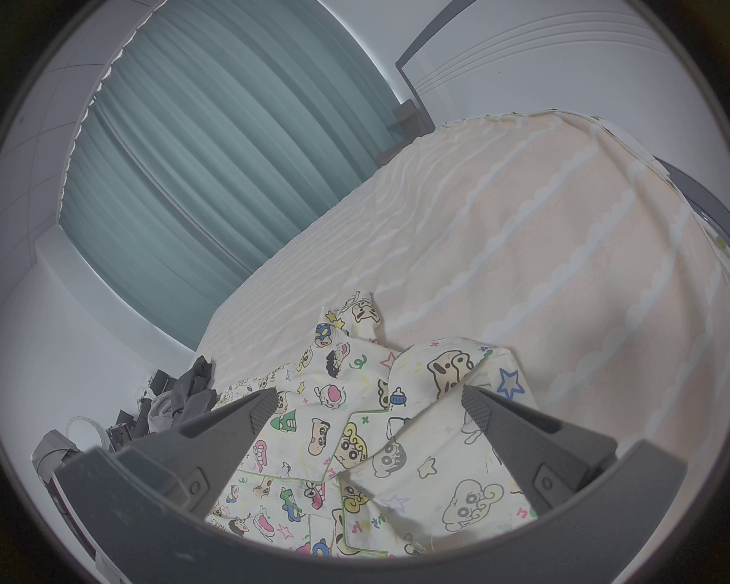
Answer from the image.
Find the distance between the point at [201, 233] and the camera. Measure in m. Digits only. 1.265
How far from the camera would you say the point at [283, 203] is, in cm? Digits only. 129.0
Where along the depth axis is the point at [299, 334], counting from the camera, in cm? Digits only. 40.4
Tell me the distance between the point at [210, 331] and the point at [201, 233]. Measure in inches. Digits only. 31.7
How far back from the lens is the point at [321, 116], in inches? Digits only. 39.0
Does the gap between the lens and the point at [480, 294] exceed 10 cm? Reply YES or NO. YES
